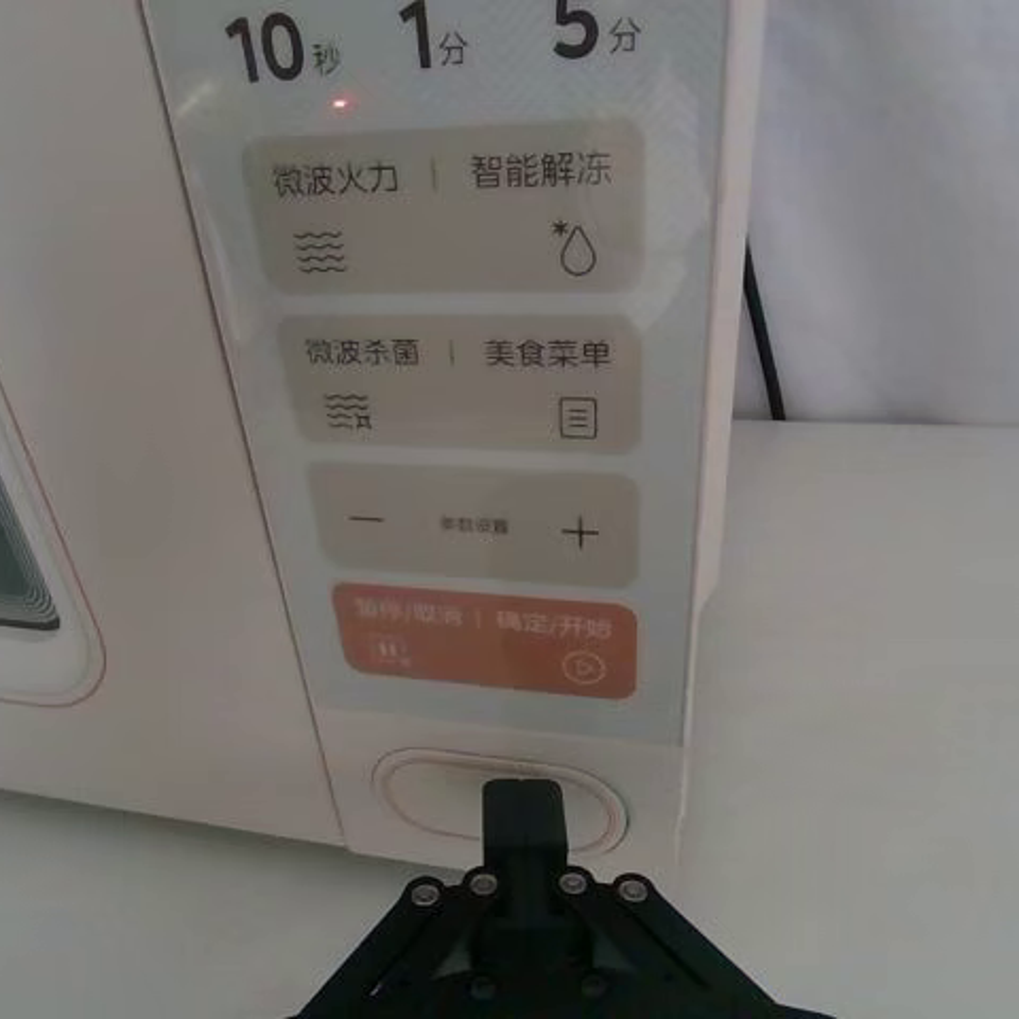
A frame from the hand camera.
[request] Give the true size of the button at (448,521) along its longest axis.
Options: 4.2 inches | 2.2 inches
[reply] 2.2 inches
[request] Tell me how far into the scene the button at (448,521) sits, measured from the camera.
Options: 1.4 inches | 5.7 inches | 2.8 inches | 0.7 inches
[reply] 5.7 inches
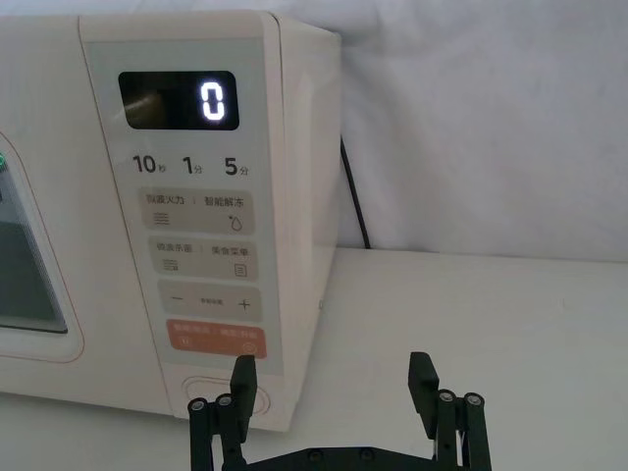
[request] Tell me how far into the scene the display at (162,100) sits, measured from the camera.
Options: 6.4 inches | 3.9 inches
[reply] 6.4 inches
